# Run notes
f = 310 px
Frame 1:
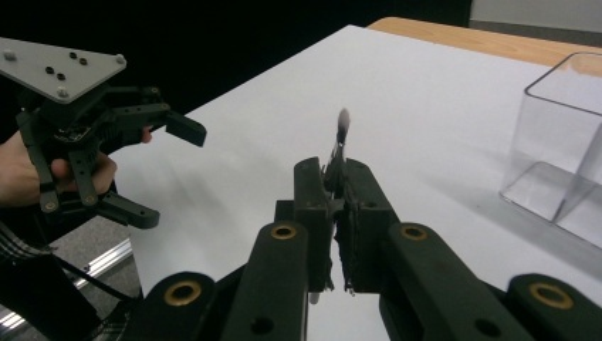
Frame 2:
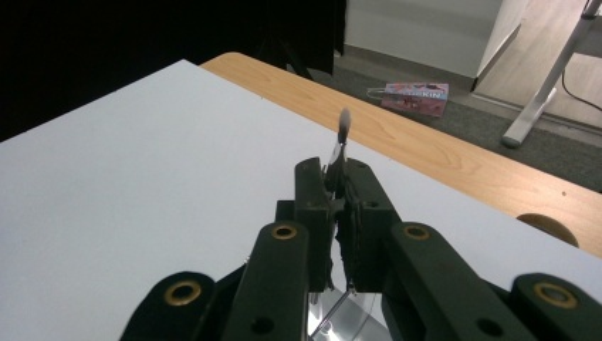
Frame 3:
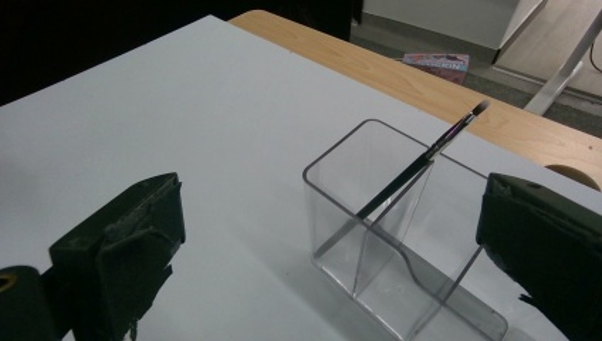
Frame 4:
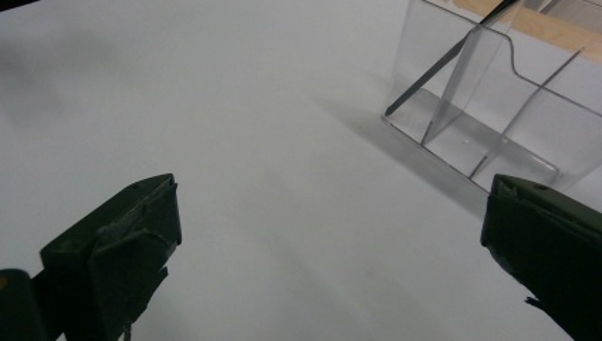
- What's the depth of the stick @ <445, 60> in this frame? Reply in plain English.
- The stick @ <445, 60> lies at roughly 7.1 in from the camera.
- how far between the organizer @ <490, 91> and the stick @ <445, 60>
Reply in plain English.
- The distance separating the organizer @ <490, 91> and the stick @ <445, 60> is roughly 1.2 in.
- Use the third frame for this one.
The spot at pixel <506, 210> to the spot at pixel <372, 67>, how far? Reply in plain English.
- The actual distance between the spot at pixel <506, 210> and the spot at pixel <372, 67> is close to 15.2 in.
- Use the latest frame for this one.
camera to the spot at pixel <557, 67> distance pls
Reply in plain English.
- Judging by eye, the spot at pixel <557, 67> is 11.5 in from the camera.
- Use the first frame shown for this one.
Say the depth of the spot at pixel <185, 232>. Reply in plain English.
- The distance from the camera to the spot at pixel <185, 232> comes out to 12.8 in.
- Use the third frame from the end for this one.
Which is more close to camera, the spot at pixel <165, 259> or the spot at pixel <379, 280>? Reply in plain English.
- The spot at pixel <165, 259> and the spot at pixel <379, 280> differ in depth, and the closer of them is the spot at pixel <379, 280>.
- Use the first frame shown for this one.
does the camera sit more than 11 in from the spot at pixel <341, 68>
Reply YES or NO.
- YES
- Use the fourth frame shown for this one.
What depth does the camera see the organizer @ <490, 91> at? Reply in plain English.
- The camera is separated from the organizer @ <490, 91> by 6.8 in.
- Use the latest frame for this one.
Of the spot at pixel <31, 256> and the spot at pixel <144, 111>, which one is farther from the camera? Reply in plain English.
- When the spot at pixel <144, 111> and the spot at pixel <31, 256> are compared by camera distance, the farther is the spot at pixel <144, 111>.
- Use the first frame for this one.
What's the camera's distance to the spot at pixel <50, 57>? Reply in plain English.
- The camera sees the spot at pixel <50, 57> at a depth of 8.0 in.
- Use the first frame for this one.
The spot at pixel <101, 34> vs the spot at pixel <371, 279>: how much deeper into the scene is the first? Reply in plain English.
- Behind the spot at pixel <371, 279>, at a greater camera distance, sits the spot at pixel <101, 34>, by 25.9 in.
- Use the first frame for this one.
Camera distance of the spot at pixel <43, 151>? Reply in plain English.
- The distance between the lens and the spot at pixel <43, 151> is 8.8 in.
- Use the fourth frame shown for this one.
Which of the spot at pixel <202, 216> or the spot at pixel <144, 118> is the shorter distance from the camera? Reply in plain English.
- In the comparison between the spot at pixel <202, 216> and the spot at pixel <144, 118>, the closer to the camera is the spot at pixel <202, 216>.
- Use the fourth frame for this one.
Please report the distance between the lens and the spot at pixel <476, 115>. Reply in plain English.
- In camera coordinates, the spot at pixel <476, 115> has a depth of 7.5 in.
